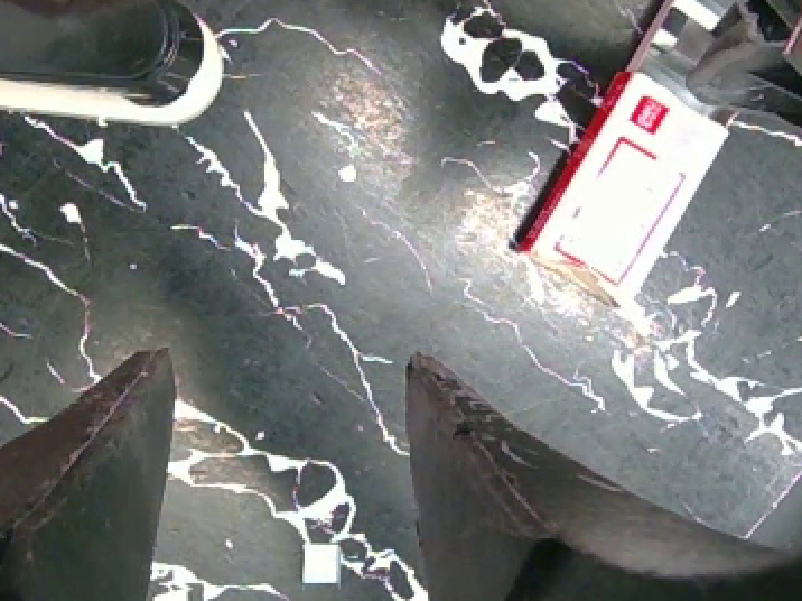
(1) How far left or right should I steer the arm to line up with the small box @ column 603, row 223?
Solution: right by 10.1 centimeters
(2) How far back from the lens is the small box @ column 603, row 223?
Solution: ~28.4 centimeters
